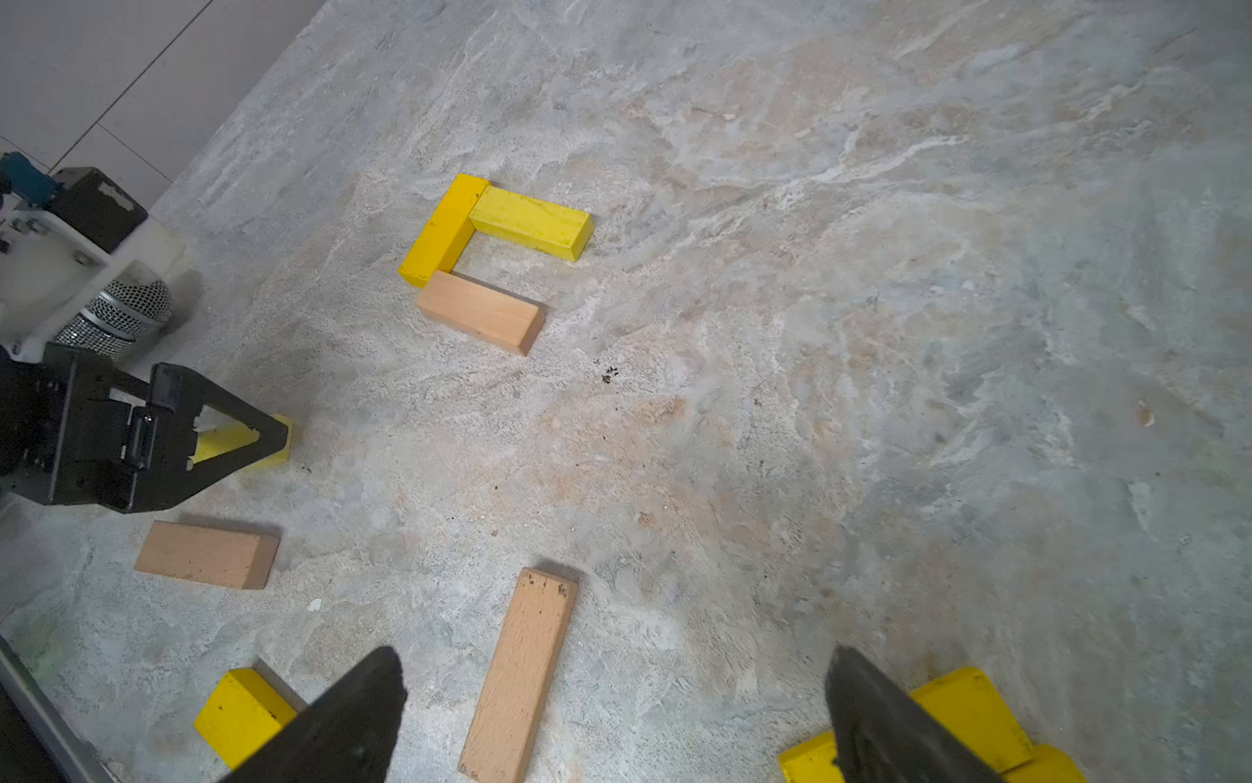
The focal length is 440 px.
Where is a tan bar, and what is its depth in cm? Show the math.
Position in the image: (521, 676)
Endpoints: (489, 669), (549, 687)
Apparent span = sqrt((549 - 489)^2 + (687 - 669)^2) = 63 px
Actual span ≈ 3.1 cm
Distance from the camera = focal length * actual span / apparent span = 440 * 3.1 / 63 = 21.7 cm
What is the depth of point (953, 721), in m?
0.176
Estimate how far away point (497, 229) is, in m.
0.320
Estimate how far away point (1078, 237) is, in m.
0.242
